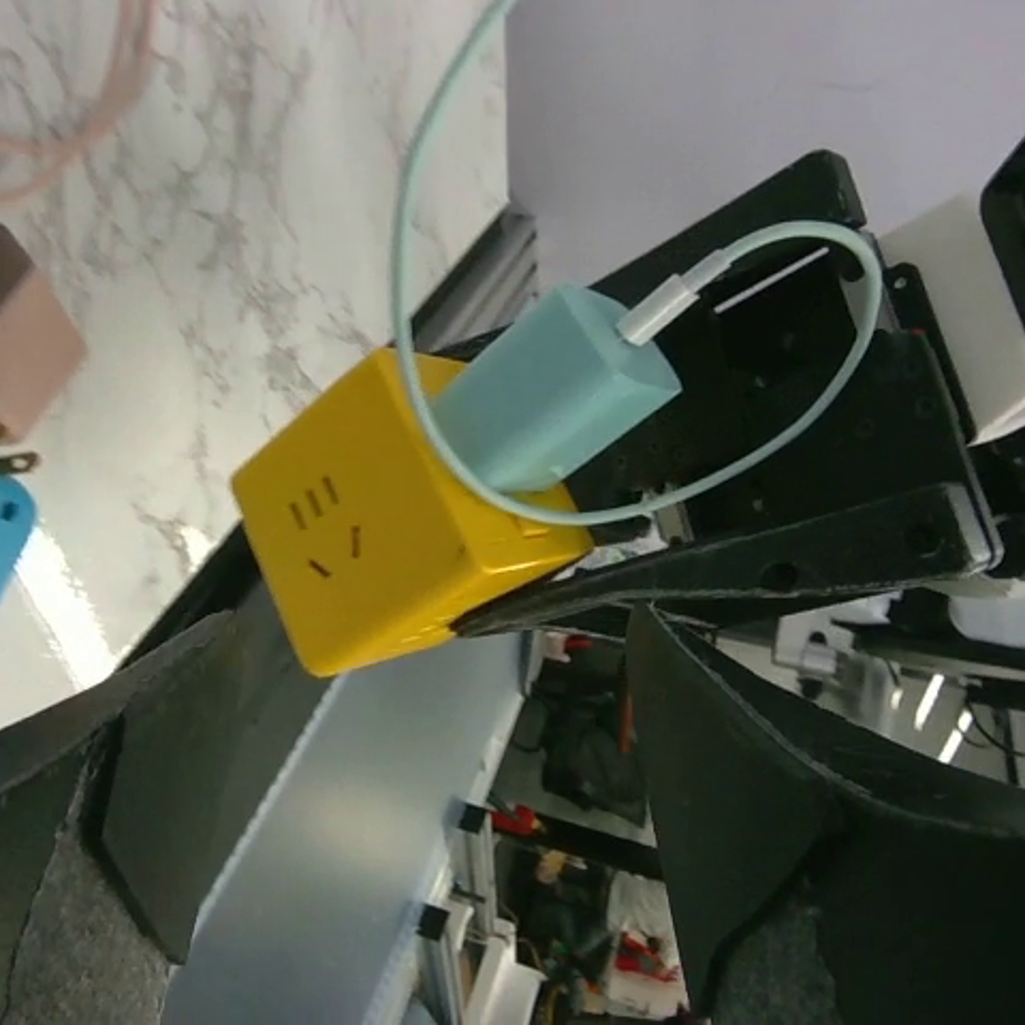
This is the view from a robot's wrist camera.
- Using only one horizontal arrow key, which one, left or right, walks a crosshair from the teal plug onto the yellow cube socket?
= left
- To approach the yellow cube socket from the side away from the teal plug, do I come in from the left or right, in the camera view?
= left
